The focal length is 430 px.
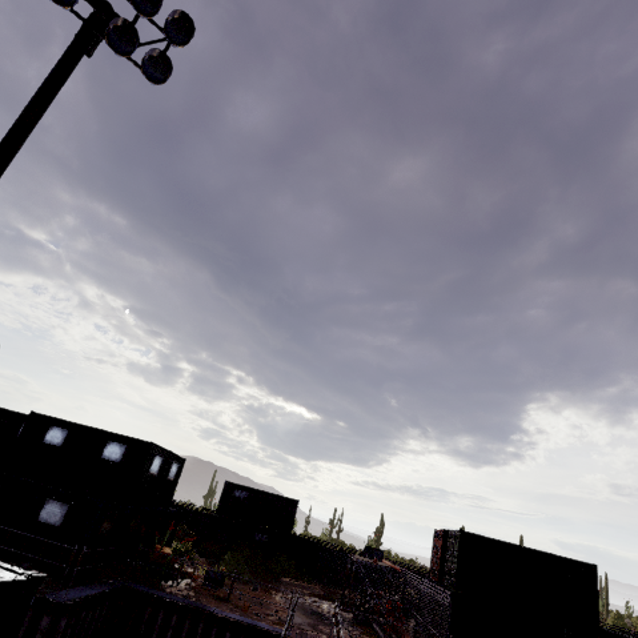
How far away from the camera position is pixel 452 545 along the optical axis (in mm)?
21294

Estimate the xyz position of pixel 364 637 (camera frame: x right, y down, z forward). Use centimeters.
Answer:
(183, 1300, 1674)

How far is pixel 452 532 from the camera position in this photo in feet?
71.4

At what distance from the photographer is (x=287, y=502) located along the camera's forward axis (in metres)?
32.8

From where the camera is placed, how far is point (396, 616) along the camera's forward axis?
2027 centimetres

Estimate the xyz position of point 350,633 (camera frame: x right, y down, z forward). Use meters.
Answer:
(1.34, 13.32, 17.35)

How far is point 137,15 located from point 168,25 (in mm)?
604

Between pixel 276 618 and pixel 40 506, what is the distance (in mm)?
9899

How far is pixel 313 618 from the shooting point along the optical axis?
1807 cm

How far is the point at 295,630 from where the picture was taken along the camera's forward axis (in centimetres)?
1523

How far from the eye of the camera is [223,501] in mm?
32516

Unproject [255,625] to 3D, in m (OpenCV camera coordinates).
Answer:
(-2.29, 11.04, 14.62)

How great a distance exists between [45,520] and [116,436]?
4356 mm

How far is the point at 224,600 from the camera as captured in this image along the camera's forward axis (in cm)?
1683

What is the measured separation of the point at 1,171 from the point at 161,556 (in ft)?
52.8

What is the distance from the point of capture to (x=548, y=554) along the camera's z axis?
64.7ft
